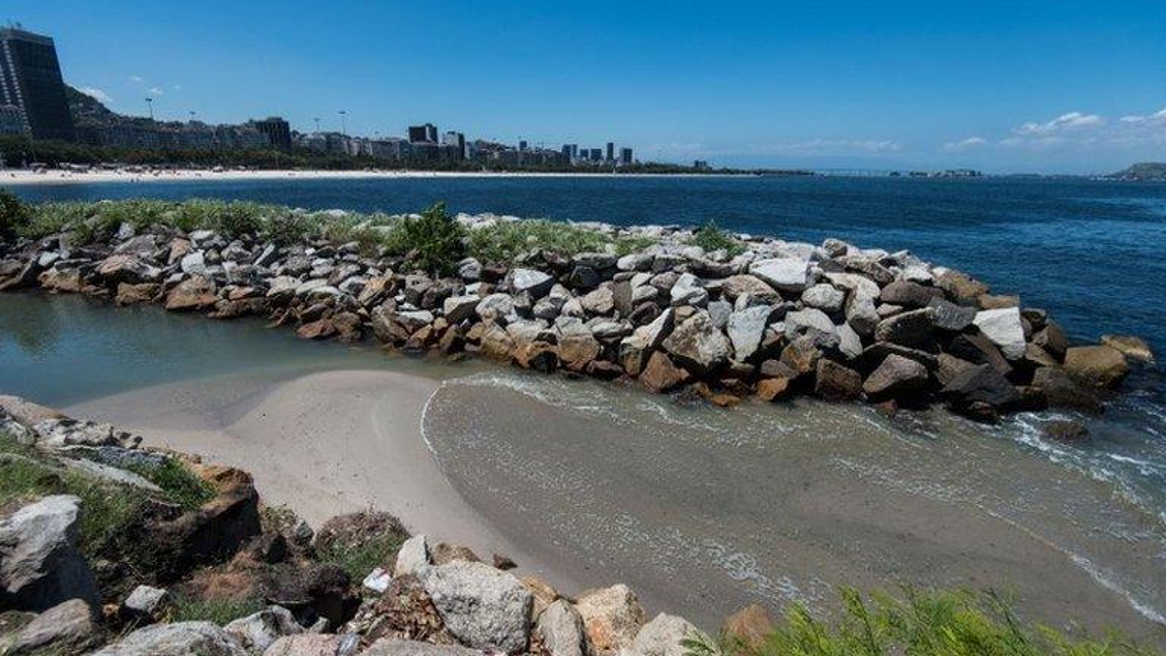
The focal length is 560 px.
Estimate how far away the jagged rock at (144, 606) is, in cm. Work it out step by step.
Opposite edges: (120, 604), (167, 604)
True size ≈ 33.2 cm
Size in the image = 167 − 120 = 47 px
Depth = focal length × true size / size in the image = 560 × 33.2 / 47 = 395.6 cm
